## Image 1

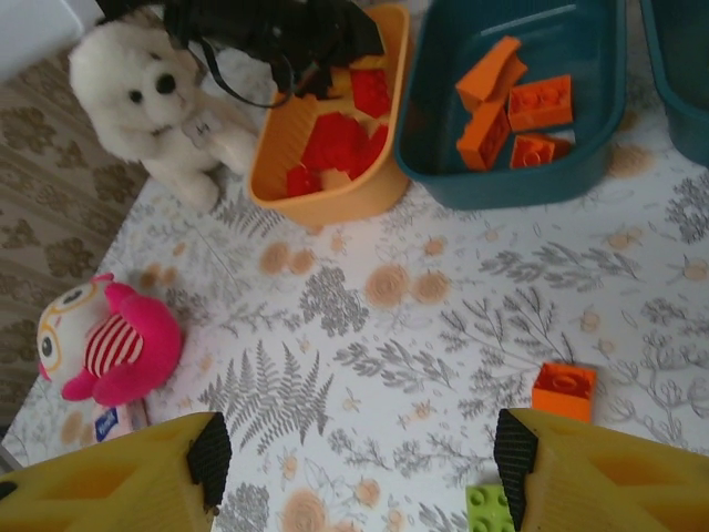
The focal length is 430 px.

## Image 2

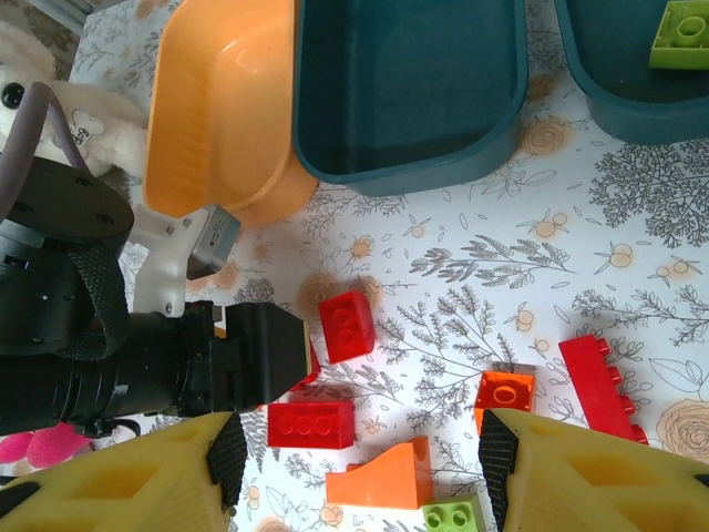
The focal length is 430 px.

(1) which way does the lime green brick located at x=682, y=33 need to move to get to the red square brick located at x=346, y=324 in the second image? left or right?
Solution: left
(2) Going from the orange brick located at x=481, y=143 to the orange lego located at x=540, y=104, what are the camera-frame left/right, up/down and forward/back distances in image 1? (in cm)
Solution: 5.0cm right, 3.4cm up and 0.4cm forward
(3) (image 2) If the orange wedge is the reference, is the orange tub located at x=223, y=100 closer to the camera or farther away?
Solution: farther
